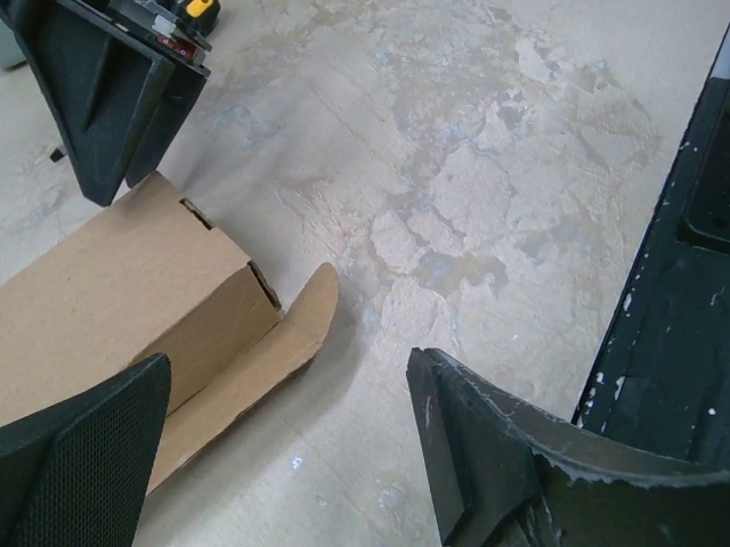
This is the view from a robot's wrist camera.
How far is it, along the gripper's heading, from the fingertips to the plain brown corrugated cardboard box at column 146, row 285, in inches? 2.7 in
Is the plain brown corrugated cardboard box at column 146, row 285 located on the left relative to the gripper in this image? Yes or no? Yes
